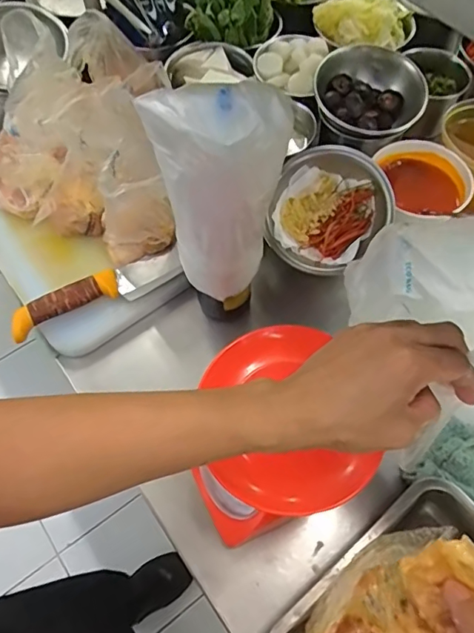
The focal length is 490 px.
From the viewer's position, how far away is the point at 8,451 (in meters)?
0.285

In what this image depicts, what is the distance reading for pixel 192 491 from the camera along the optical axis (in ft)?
2.000

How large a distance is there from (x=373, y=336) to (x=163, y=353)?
386mm

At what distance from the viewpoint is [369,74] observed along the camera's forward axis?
0.704m

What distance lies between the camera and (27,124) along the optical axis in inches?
26.26

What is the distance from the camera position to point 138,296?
25.25 inches

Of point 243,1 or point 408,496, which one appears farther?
point 243,1

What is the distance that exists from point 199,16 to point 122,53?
0.161 metres

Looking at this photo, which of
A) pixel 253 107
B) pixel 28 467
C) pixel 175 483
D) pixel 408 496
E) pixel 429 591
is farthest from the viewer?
pixel 175 483

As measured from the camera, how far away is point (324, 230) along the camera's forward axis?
647mm

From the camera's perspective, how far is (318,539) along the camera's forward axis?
54.0cm

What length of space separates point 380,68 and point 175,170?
0.431 m

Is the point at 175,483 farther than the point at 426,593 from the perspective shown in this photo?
Yes

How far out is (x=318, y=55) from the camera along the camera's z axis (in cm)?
73.9

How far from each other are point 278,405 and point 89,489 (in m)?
0.129

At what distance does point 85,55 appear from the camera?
0.725 metres

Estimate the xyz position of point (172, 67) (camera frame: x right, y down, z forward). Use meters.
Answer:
(-0.099, -0.382, 0.759)

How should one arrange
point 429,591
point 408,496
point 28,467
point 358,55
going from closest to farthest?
point 28,467, point 429,591, point 408,496, point 358,55

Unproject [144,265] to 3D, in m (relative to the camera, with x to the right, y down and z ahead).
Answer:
(-0.129, -0.071, 0.693)

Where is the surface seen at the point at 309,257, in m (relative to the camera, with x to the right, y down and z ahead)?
(0.095, -0.076, 0.642)

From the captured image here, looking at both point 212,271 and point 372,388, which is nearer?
point 372,388

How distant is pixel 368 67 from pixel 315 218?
0.239 metres

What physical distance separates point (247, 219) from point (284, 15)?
0.519 meters
